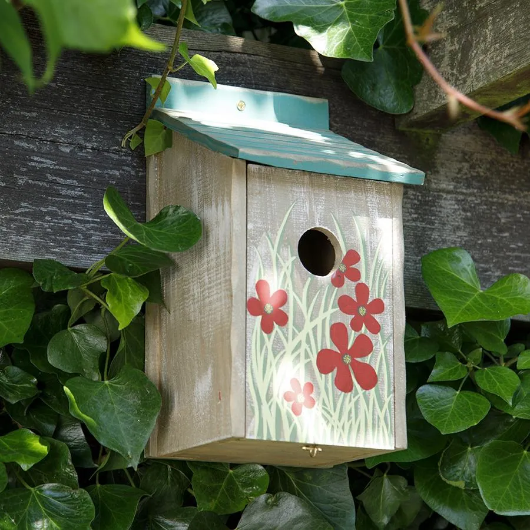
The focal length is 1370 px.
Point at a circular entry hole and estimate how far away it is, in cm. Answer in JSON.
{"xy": [318, 251], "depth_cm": 89.5}
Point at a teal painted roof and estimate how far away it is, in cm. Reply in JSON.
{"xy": [272, 131], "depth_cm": 92.1}
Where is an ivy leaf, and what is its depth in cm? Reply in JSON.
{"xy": [117, 410], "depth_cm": 84.9}
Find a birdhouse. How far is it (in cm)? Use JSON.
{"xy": [278, 285], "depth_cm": 82.6}
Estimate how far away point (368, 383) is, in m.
0.845
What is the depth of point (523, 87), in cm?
93.6
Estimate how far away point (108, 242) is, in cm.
92.1
